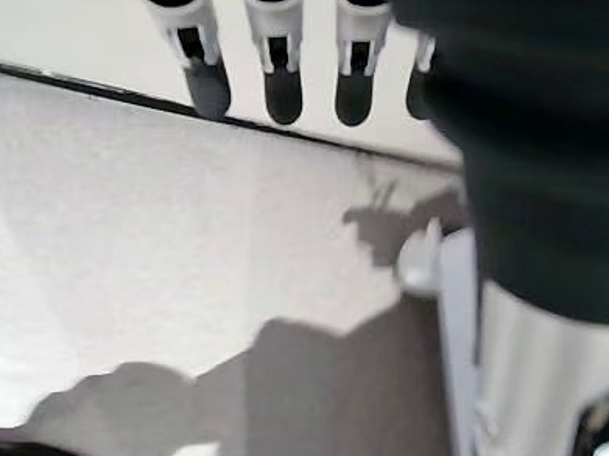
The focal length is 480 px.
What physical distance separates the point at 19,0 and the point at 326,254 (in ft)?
1.48

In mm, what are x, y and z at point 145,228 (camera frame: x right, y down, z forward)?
(-205, 1, 629)

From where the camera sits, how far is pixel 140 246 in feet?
2.03

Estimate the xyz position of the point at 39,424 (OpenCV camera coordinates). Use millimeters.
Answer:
(-286, 213, 512)

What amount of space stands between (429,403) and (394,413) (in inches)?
2.16

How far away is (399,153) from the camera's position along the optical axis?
0.78m

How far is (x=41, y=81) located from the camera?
0.66m

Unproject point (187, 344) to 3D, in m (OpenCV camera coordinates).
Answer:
(-0.145, 0.146, 0.588)

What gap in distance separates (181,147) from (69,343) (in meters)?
0.30

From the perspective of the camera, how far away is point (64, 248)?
0.59 meters

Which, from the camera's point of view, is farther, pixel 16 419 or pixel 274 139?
pixel 274 139

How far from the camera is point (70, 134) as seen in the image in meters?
0.65

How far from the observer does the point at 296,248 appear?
0.68m

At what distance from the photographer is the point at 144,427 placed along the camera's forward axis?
1.770ft

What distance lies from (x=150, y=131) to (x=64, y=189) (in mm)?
136

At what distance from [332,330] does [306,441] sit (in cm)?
14.9

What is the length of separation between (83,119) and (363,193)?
40.0 cm

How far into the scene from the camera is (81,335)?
559 millimetres

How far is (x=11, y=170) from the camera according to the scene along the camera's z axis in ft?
2.00
